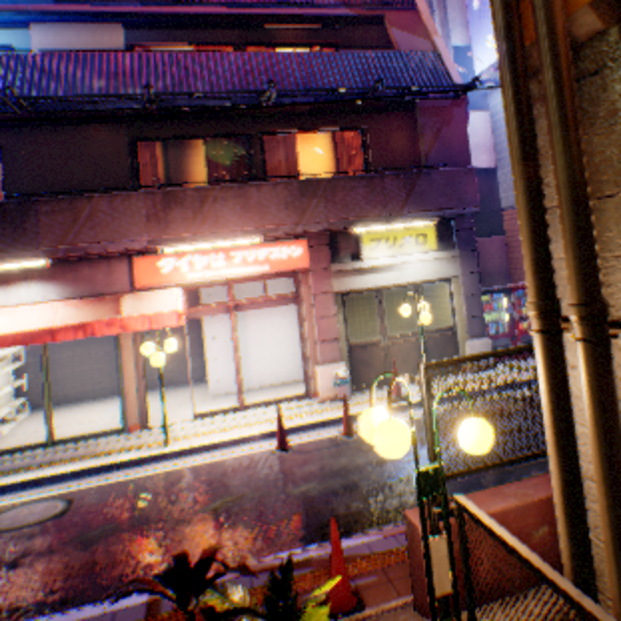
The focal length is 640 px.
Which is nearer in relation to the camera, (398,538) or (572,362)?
(572,362)

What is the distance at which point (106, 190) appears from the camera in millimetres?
14523

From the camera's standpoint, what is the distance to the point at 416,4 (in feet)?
57.6

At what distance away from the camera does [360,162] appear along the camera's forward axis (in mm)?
17023

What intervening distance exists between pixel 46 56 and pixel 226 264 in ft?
20.4

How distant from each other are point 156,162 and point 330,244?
4.72 m

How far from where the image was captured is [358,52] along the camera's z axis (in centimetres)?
1617

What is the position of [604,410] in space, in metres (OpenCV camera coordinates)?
(1.74, 0.58, 3.69)

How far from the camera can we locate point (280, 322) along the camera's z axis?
19636 millimetres

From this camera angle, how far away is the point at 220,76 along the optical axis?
15191 mm

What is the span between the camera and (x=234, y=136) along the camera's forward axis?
16.2 metres

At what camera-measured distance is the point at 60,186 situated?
51.2 ft

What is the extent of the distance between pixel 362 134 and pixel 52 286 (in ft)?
26.9

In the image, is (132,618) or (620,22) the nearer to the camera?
(620,22)

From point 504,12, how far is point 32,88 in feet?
42.8

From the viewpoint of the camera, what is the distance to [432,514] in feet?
18.3

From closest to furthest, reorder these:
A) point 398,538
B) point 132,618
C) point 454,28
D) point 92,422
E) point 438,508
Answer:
1. point 438,508
2. point 132,618
3. point 398,538
4. point 92,422
5. point 454,28

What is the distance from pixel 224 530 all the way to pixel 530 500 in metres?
5.28

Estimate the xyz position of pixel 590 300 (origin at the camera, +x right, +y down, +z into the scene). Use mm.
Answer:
(1674, -59, 3643)

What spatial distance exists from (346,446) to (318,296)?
438 cm

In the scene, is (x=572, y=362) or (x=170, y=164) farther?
(x=170, y=164)

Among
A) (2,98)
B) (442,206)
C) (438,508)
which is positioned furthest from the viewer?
(442,206)

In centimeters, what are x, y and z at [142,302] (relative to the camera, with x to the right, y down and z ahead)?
(-366, -33, 1551)
